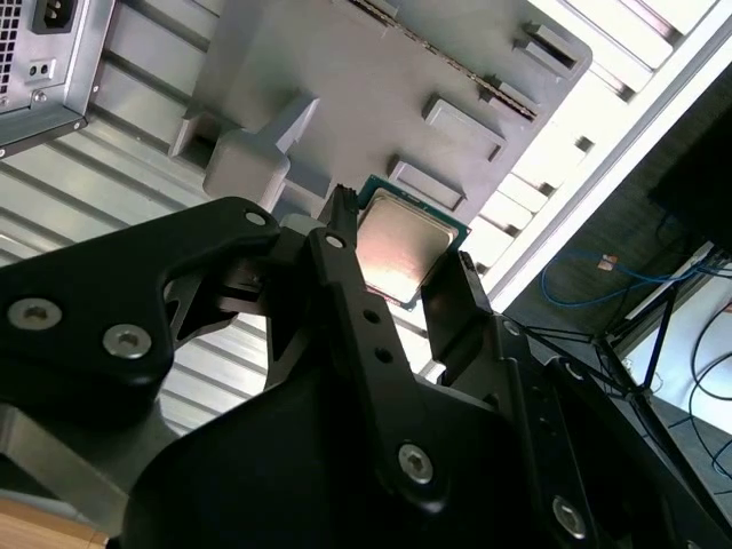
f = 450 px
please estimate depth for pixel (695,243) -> 1.205m
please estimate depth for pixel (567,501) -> 0.069m
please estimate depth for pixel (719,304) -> 1.205m
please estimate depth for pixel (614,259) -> 1.306m
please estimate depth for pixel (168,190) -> 0.346m
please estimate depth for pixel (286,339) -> 0.106m
